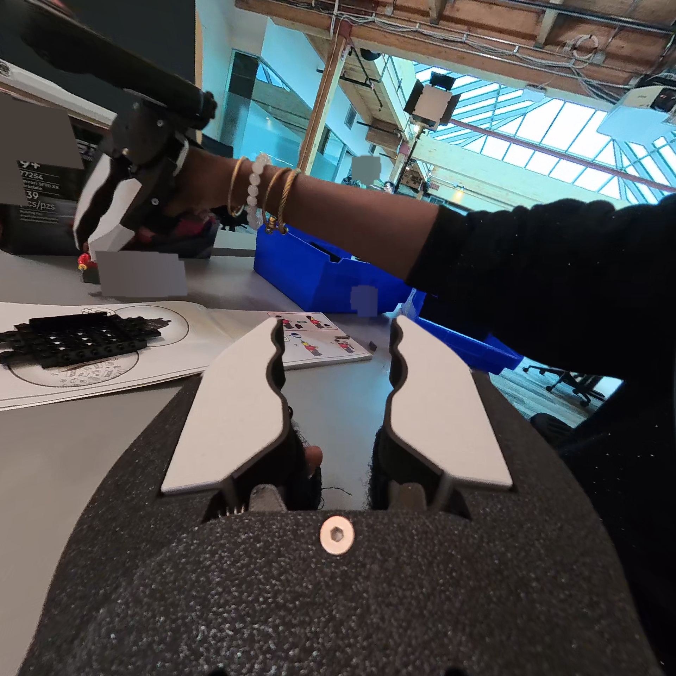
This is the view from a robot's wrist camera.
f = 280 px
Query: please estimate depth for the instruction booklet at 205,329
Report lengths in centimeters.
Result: 30.4
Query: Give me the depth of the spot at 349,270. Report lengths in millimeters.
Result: 457
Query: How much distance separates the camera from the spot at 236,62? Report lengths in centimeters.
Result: 448.1
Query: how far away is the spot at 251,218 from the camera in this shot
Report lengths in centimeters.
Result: 31.3
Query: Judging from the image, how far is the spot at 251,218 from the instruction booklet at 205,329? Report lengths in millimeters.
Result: 132
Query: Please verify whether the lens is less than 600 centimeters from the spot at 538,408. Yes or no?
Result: yes
